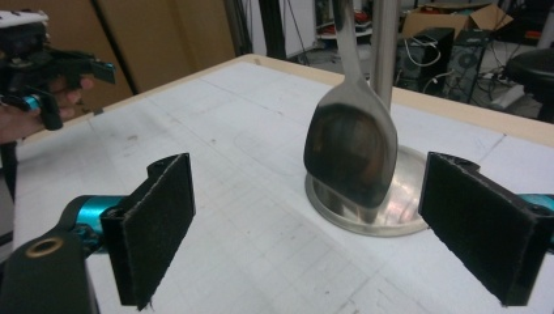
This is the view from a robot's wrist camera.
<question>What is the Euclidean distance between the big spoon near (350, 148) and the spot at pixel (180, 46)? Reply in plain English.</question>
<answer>I'd say 77.5 in.</answer>
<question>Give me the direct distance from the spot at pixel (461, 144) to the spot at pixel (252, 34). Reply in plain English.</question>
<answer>About 76.2 in.</answer>
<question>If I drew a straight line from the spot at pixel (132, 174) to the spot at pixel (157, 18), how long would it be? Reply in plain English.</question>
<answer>It comes to 67.4 in.</answer>
